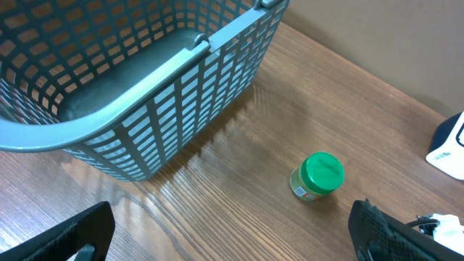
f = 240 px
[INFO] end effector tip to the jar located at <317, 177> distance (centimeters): 31.4
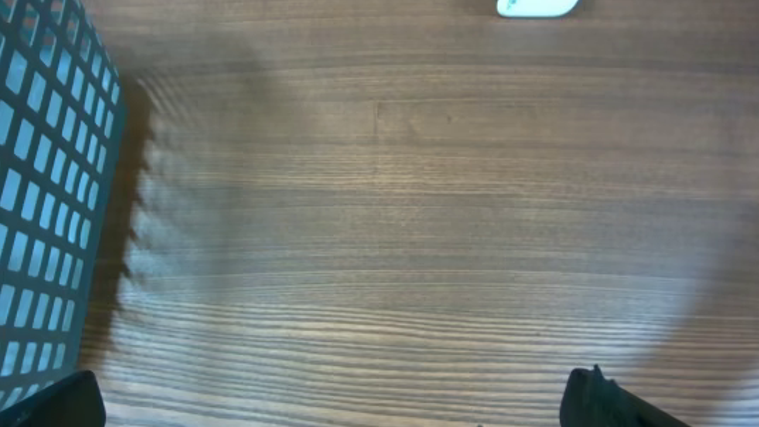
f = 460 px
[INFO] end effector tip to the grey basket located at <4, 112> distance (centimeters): 29.9
